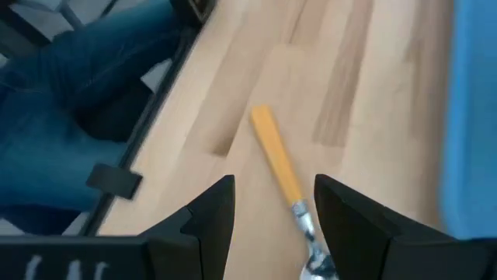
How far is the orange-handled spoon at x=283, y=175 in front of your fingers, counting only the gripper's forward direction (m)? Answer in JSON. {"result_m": 0.077}
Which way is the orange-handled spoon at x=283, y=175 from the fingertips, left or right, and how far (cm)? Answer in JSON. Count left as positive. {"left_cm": -1.5}
